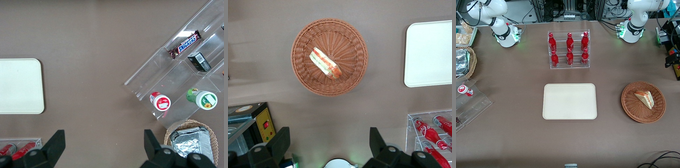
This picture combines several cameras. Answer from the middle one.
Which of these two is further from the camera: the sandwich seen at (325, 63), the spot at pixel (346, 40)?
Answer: spot at pixel (346, 40)
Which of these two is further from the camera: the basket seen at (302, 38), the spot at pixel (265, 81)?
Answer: spot at pixel (265, 81)
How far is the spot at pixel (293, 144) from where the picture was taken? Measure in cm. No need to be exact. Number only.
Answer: 68
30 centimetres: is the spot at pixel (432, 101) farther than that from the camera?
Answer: Yes.
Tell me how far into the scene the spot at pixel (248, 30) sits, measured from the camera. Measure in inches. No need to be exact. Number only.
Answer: 21
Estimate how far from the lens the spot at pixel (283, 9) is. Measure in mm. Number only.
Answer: 515
